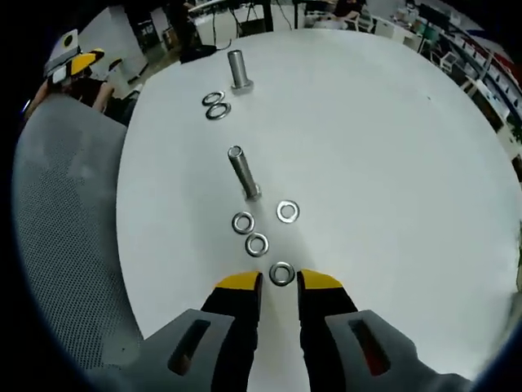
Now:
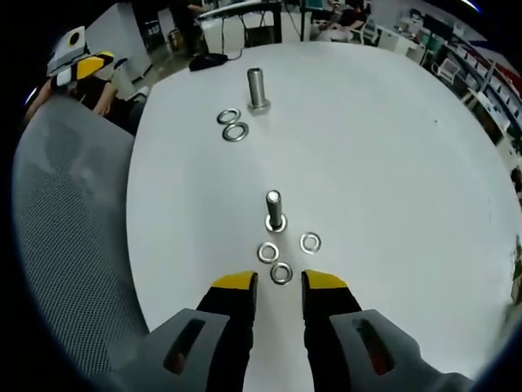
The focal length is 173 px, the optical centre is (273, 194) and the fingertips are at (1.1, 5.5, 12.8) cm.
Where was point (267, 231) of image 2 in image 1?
[244, 202]
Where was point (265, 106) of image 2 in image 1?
[247, 86]
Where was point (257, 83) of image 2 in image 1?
[237, 63]
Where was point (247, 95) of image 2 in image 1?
[230, 77]
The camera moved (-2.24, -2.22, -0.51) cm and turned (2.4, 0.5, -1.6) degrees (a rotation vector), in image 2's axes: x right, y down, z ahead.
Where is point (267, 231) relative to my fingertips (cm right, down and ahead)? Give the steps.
Same point in image 1: (244, 202)
Lens distortion: small
With the camera's turn undone = (244, 202) rotated by (-2.4, -0.5, 1.6) degrees = (242, 208)
Shift in x = 242 − 267 = -25 px
Pixels from centre = 242 − 273 = -31 px
Depth = (focal length × move right − pixels from centre × move ahead) / shift = (173 × (-2.24) − (-31) × (-0.51)) / (-25) = (-387.52 − 15.81) / (-25) = -403.33 / (-25) = 16.1 cm
Right of the camera = (x − centre x) × depth / focal length = (267 − 273) × 16.1 / 173 = -0.6 cm
Down from the camera = (y − centre y) × depth / focal length = (231 − 194) × 16.1 / 173 = 3.4 cm
From the fingertips = (right, down, depth) − fingertips = (-0.6, 3.4, 16.1) − (1.1, 5.5, 12.8) = (-1.7, -2.1, 3.3) cm
Would closing now pinch that exact spot? no
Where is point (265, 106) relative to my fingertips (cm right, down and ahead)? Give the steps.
Same point in image 1: (247, 86)
Lens distortion: too large to triangulate
Depth ≈ 21.9 cm
Right of the camera ≈ -1.1 cm
Down from the camera ≈ -12.3 cm
From the fingertips = (right, down, depth) − fingertips = (-1.1, -12.3, 21.9) − (1.1, 5.5, 12.8) = (-2.2, -17.8, 9.1) cm
Would closing now pinch that exact spot? no
